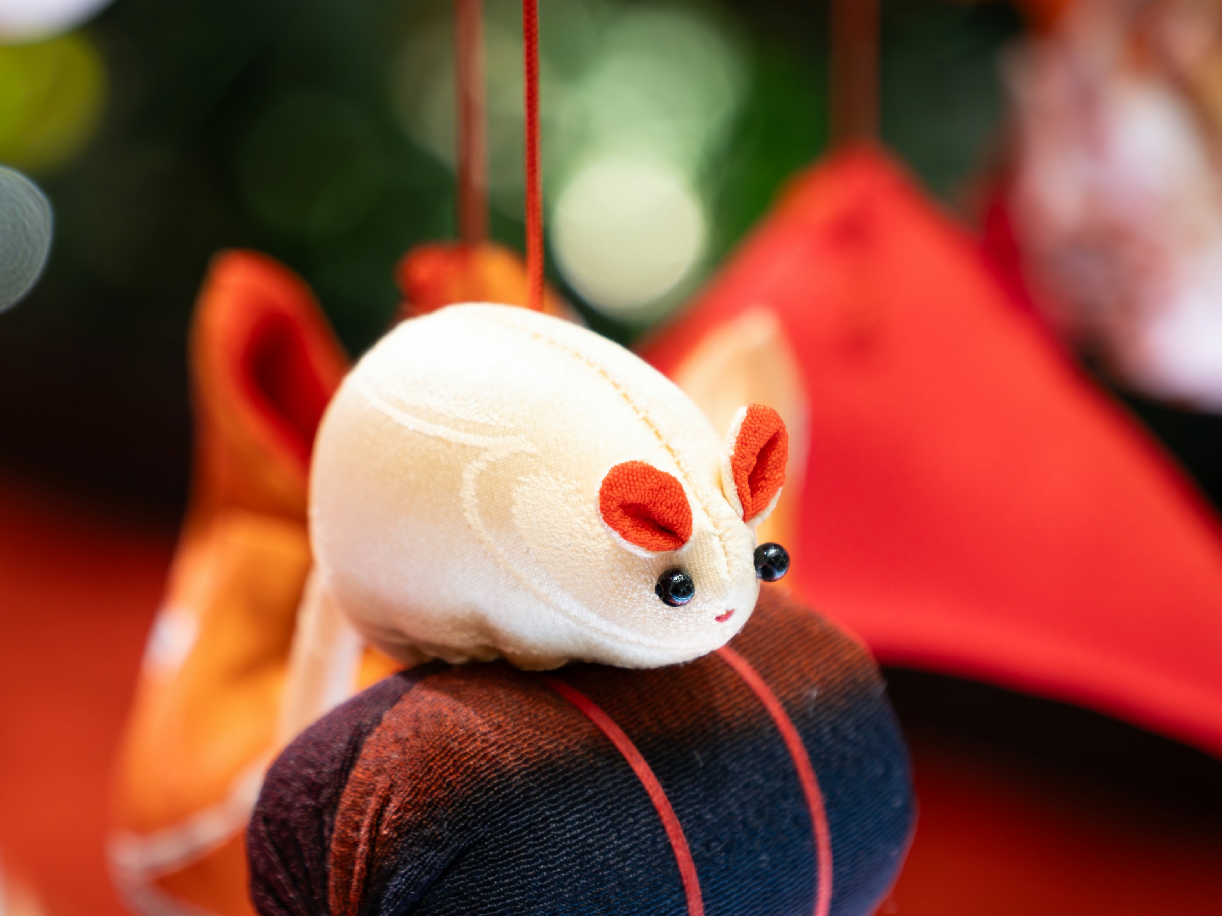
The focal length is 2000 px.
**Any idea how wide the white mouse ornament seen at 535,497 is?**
around 3.4 cm

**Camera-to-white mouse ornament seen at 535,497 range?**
around 19.9 cm

